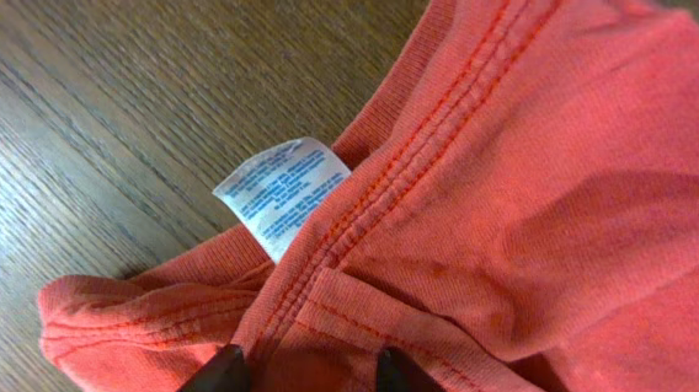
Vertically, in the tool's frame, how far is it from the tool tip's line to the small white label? up 34 millimeters
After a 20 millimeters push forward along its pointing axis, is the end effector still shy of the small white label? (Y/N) Y
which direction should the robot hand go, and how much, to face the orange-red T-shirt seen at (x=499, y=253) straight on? right 43 millimeters; up 26 millimeters
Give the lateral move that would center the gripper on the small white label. left 8 millimeters
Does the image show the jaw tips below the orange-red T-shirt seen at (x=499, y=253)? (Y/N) Y
